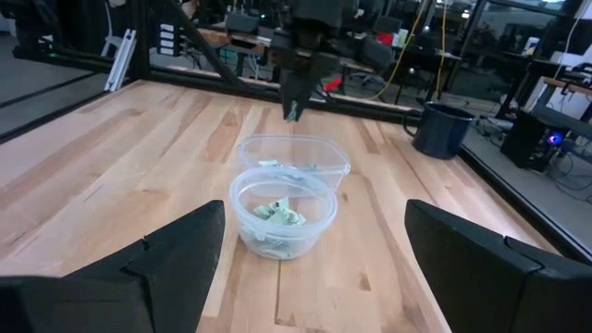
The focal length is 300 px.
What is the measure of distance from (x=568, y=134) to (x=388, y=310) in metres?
3.488

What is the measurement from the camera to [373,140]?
619 millimetres

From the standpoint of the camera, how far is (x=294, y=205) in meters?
0.368

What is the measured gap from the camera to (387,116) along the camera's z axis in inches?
29.26

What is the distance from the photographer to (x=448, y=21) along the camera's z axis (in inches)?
140.78

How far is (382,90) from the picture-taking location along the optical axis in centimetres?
342.9

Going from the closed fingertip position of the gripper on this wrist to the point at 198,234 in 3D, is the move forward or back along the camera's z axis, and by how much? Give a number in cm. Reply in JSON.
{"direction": "back", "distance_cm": 2.7}

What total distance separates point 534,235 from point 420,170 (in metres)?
0.184

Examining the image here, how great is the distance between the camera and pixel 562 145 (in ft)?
9.045

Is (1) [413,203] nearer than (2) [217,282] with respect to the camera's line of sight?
Yes

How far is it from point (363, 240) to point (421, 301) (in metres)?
0.084

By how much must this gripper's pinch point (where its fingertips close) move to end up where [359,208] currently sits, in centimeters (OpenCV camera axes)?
(7.5, 3.8, 28.5)

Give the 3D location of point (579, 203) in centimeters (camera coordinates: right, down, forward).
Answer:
(231.4, 31.3, 241.6)

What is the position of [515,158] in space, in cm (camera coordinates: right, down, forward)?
(217.6, -6.6, 292.8)

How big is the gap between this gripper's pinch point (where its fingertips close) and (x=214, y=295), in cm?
18.1

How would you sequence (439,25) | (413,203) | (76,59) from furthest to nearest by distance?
(439,25), (76,59), (413,203)

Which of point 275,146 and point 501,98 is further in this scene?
point 501,98

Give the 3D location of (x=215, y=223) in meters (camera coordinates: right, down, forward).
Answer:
(-0.025, 0.018, 0.095)

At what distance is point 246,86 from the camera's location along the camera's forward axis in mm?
714

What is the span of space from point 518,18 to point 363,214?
4.379m

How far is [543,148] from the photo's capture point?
274.3cm

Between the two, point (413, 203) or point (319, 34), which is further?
point (319, 34)

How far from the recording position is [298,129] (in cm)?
59.8

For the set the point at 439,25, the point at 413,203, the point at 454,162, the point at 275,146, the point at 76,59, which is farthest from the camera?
the point at 439,25

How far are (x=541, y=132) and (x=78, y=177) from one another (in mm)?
3443

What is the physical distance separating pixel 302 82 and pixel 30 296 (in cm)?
32.5

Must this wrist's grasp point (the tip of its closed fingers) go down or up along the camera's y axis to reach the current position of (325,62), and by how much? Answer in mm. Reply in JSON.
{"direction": "up", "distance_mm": 133}
